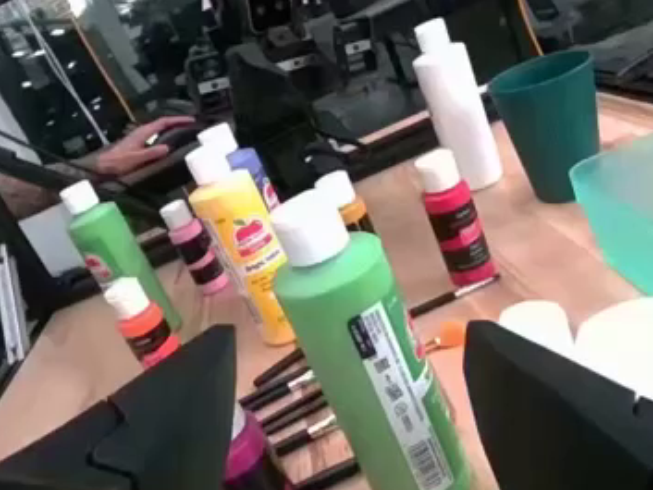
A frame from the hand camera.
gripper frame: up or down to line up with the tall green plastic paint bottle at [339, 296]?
down

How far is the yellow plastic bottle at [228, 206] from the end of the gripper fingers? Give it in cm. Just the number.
32.8

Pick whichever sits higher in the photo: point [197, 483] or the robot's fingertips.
the robot's fingertips

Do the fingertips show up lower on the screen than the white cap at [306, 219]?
yes

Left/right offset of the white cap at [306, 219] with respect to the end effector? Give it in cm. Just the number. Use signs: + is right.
-1.0

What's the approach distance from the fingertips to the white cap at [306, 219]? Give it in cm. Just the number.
12.1

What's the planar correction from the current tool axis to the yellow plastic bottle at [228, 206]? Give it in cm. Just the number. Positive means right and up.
(-6.6, -7.2)

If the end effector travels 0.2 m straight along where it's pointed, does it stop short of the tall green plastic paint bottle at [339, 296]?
no

